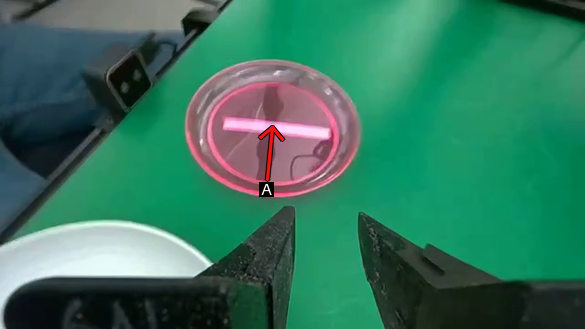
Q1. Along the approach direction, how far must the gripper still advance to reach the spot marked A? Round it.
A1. 18 centimetres.

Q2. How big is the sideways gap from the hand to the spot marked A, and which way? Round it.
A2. Left 3 centimetres.

